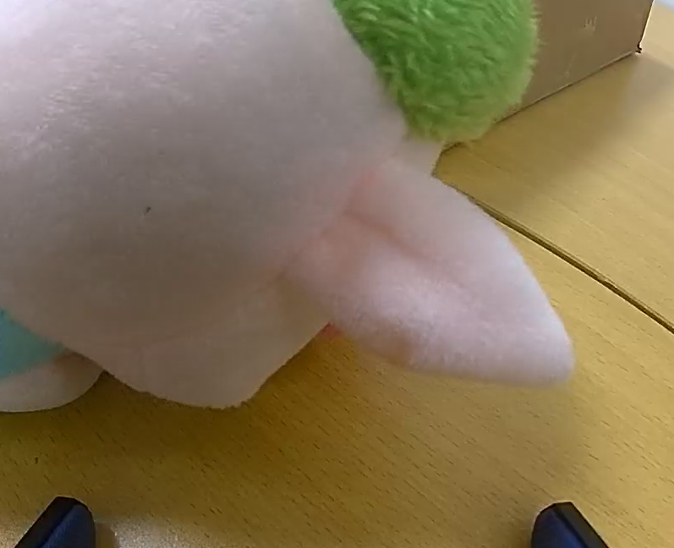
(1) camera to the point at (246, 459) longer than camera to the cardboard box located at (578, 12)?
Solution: no
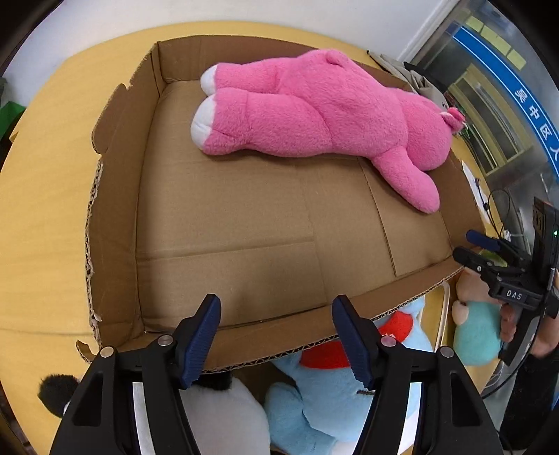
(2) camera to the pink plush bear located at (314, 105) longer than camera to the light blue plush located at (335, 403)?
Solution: yes
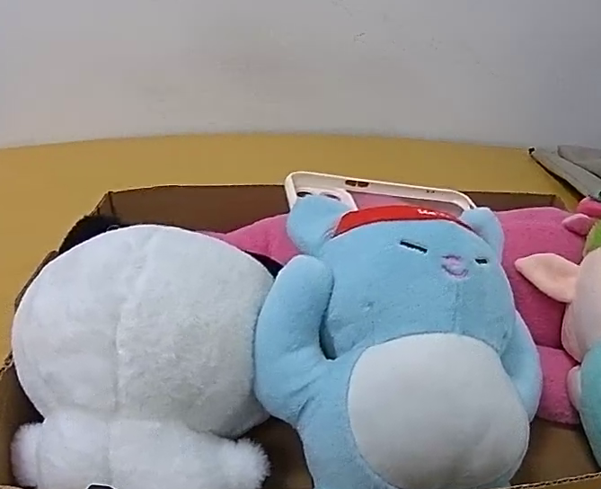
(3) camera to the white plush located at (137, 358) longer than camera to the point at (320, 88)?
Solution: no
